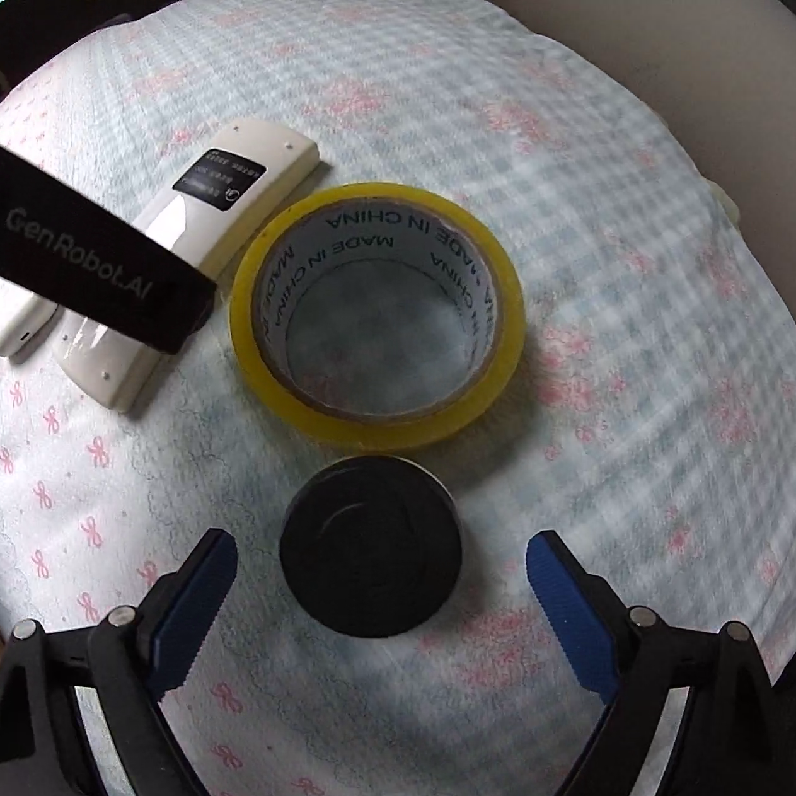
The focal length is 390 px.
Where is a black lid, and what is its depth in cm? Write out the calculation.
Position in the image: (369, 541)
Endpoints: (280, 546), (461, 546)
Apparent size = 461 - 280 = 181 px
Real size: about 4.9 cm
Depth = focal length * real size / apparent size = 390 * 4.9 / 181 = 10.6 cm
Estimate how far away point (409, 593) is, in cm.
9.8
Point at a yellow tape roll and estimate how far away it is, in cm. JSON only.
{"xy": [334, 229], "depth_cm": 12.5}
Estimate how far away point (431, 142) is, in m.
0.160
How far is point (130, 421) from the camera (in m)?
0.143
